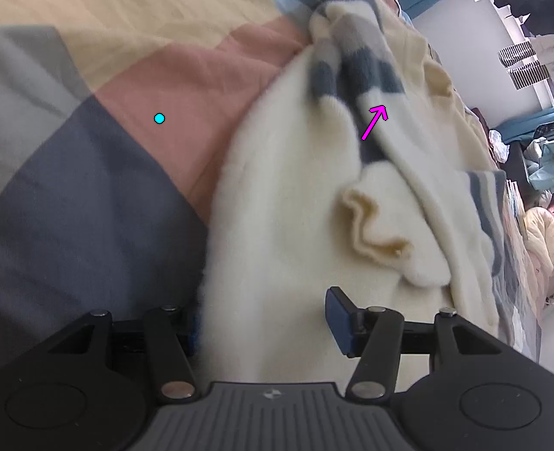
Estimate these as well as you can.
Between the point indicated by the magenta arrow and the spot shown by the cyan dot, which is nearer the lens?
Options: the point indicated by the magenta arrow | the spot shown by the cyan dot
the spot shown by the cyan dot

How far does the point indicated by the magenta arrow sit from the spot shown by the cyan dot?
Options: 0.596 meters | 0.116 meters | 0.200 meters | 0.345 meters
0.200 meters

